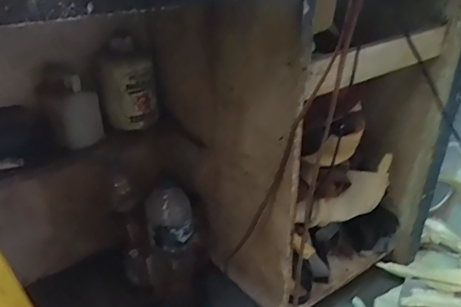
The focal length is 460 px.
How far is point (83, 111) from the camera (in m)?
0.757
